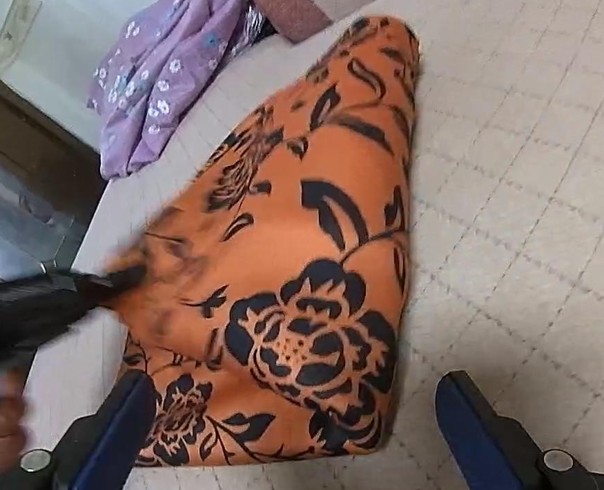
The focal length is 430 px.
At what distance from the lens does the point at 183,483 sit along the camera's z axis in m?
0.217

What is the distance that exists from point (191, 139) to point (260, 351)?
0.512 meters

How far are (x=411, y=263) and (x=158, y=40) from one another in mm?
743

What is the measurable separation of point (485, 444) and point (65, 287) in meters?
0.179

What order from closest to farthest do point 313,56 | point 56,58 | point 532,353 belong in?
1. point 532,353
2. point 313,56
3. point 56,58

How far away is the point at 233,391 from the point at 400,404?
0.089 meters

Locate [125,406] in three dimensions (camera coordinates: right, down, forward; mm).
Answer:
(-41, 38, 87)

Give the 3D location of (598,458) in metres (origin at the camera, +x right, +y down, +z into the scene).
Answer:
(0.102, 0.071, 0.104)

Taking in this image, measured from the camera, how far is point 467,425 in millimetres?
87

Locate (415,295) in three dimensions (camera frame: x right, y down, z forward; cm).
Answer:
(5.6, 2.5, 20.2)

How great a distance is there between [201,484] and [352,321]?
0.136 meters

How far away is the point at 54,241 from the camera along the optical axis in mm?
1072

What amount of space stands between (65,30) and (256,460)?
3.939 feet

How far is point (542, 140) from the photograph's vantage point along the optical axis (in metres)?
0.206

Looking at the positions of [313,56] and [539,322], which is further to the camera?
[313,56]

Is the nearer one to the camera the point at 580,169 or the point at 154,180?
the point at 580,169

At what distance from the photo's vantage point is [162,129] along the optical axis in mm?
687

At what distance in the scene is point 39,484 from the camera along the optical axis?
0.058 m

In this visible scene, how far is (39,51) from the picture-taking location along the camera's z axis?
3.212 feet

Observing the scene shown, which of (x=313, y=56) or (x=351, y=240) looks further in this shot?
(x=313, y=56)

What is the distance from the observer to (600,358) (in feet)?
0.408

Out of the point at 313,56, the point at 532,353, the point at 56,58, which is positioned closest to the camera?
the point at 532,353

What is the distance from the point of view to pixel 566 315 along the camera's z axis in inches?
5.65
